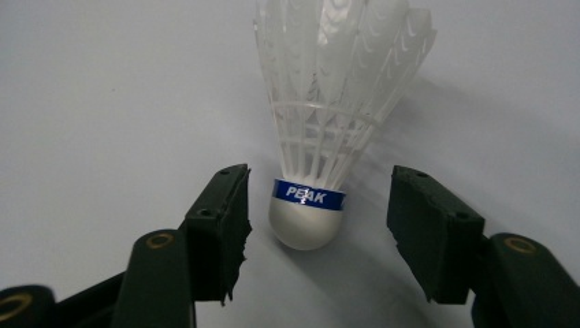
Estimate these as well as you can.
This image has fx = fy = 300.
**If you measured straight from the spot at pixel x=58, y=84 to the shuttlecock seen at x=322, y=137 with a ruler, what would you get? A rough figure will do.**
0.17 metres

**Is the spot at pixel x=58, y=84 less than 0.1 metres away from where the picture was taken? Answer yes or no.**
no

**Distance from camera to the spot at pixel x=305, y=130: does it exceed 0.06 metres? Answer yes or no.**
yes

